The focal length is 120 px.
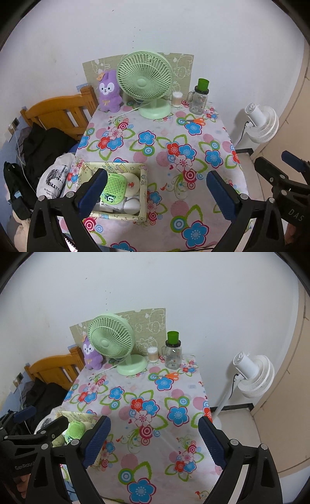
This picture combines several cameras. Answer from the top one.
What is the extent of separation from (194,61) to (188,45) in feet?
0.31

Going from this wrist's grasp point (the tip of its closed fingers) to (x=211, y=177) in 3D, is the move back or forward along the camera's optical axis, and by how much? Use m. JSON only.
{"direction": "back", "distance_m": 0.033}

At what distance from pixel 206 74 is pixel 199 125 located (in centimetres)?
29.7

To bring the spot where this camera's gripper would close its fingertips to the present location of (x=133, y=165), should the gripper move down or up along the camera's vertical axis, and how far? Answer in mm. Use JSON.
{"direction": "down", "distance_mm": 46}

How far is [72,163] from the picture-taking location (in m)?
0.41

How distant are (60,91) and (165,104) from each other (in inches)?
28.01

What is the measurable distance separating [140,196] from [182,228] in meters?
0.17

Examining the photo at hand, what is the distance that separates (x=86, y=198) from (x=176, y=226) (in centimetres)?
32.0

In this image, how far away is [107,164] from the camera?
1.026ft

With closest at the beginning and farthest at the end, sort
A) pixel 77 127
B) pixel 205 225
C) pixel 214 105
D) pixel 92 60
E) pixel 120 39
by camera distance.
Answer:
pixel 205 225 < pixel 120 39 < pixel 92 60 < pixel 214 105 < pixel 77 127

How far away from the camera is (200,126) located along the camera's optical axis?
53.8cm

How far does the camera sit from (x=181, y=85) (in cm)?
61.9

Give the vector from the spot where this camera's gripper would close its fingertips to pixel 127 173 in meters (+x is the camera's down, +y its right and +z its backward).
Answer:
(0.077, -0.082, -0.198)

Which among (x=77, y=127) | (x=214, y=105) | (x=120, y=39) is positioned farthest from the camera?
(x=77, y=127)

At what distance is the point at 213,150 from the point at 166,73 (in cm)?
34.8

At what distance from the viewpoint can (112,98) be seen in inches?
22.00

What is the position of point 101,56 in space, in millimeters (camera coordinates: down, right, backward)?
(-406, -280, -463)

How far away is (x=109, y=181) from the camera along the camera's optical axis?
300mm

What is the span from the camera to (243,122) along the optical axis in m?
0.83

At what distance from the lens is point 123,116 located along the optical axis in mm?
593

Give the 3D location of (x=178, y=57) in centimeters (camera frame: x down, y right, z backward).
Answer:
(-38.6, 11.2, -49.7)

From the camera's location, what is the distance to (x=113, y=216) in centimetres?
21.8

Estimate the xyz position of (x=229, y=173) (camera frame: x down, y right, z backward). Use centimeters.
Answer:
(14.4, 27.8, -37.6)

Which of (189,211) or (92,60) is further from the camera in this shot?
(92,60)

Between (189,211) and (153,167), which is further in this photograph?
(153,167)

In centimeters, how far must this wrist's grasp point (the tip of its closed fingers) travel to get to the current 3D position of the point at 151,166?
28.9

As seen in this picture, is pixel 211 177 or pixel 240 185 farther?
pixel 240 185
